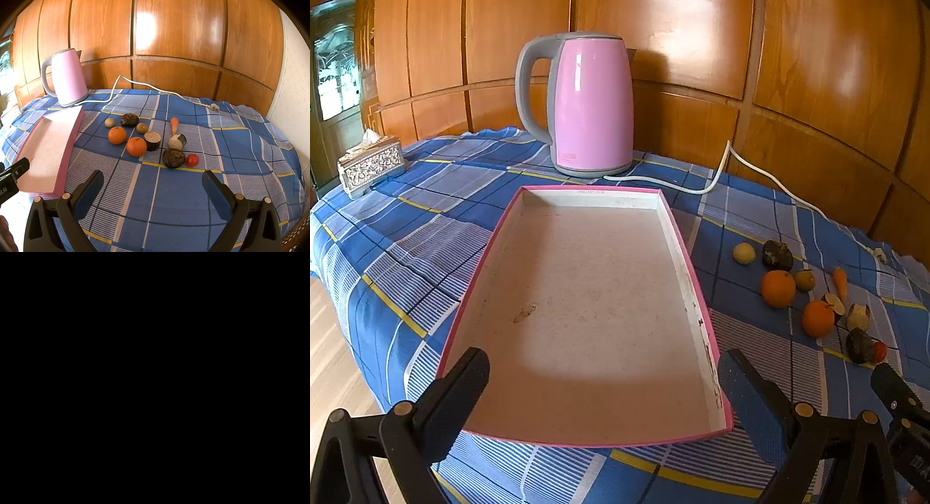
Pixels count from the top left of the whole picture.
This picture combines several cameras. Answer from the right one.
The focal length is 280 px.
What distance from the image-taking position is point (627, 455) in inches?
5.50

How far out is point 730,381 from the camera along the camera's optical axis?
9.1 centimetres

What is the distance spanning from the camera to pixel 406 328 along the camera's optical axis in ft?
0.621

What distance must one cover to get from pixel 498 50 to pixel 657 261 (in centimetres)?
71.1

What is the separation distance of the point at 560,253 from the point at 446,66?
0.835 metres

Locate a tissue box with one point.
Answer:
[371, 168]

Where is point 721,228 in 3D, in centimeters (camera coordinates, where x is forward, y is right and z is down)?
(36.0, 14.1, -3.3)

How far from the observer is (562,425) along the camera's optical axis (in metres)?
0.149

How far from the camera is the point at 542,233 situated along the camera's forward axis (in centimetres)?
30.8

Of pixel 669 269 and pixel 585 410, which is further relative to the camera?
pixel 669 269

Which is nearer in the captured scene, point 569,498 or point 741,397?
point 741,397

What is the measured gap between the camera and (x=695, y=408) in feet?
0.541

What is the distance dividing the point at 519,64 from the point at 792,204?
52.1 cm

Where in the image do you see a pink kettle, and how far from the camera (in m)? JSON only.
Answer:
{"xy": [590, 102], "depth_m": 0.370}

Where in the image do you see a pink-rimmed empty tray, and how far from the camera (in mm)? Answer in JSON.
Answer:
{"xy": [691, 280], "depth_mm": 232}

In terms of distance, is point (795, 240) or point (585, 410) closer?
point (585, 410)

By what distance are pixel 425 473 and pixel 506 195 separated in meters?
0.403

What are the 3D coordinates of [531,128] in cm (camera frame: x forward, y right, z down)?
(39.8, -14.0, -20.4)

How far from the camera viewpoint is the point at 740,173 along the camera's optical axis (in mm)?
522

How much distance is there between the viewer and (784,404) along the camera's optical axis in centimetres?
6.3
